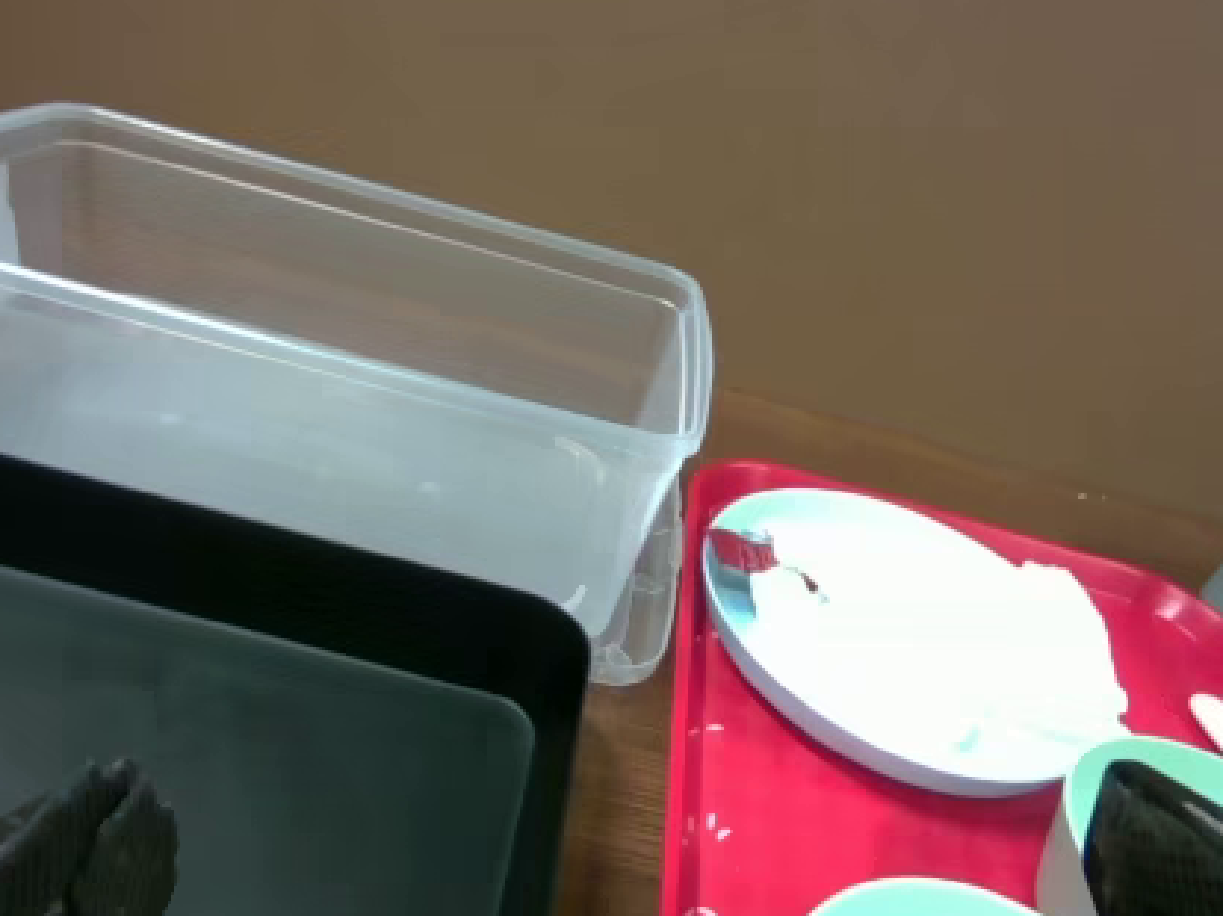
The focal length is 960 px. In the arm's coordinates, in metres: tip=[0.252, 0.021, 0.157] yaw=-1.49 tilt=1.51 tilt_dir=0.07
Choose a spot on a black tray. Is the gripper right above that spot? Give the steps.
Black tray: pixel (128, 678)
Where the gripper would land: below the image
Offset right in the image ≈ -0.118 m
Offset up in the image ≈ 0.162 m
Image right, in the arm's axes = (cos(yaw), sin(yaw)) = (cos(-1.49), sin(-1.49)) = (0.081, -0.997)
Image up, in the arm's axes = (-sin(yaw), cos(yaw)) = (0.997, 0.081)
Move = offset right × image right + offset up × image up = -0.118 × (0.081, -0.997) + 0.162 × (0.997, 0.081) = (0.152, 0.131) m
New position = tip + move = (0.252, 0.021) + (0.152, 0.131) = (0.404, 0.152) m
Length of the move = √(0.152² + 0.131²) = 0.201 m
Lined up (within 0.02 m)? 0.201 ≥ 0.02, so no
